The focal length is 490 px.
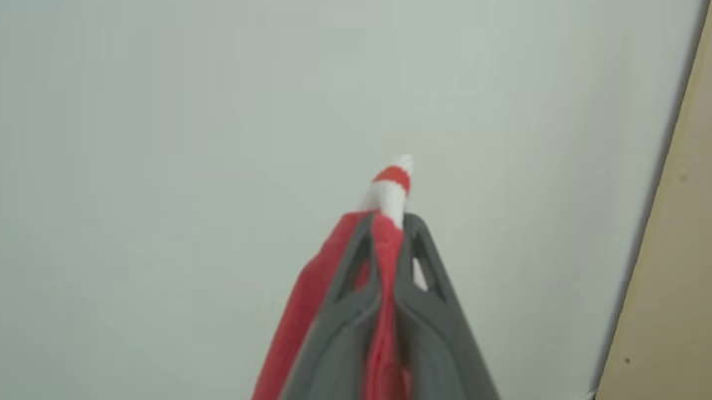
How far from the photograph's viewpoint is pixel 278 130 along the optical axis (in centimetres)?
47.3

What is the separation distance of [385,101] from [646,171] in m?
0.799

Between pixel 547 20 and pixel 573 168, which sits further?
pixel 573 168

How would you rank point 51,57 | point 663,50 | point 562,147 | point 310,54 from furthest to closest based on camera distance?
point 663,50 → point 562,147 → point 310,54 → point 51,57

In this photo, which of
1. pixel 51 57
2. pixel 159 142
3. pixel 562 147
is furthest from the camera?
pixel 562 147

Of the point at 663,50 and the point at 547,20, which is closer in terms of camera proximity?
the point at 547,20

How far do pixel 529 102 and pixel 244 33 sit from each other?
45.2cm

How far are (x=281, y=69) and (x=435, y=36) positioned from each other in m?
0.204

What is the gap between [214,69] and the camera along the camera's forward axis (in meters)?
0.419

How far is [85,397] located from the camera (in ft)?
1.366

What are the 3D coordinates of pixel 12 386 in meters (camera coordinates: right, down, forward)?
(-0.262, 0.143, 0.378)

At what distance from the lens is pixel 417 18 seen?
536 mm

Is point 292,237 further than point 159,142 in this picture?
Yes

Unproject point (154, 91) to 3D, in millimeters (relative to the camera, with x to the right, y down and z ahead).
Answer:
(-163, -88, 395)

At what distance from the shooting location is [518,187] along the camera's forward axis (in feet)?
2.431

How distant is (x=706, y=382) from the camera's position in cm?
101.5

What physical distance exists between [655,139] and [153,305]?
1.055 metres

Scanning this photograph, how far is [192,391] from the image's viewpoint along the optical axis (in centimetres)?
48.1

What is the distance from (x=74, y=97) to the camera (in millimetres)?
361

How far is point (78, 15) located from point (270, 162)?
200 mm

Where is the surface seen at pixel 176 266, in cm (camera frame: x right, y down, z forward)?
(-16.0, 6.0, 44.2)

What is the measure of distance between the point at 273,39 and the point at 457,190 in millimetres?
329

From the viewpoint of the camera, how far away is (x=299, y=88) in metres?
0.475
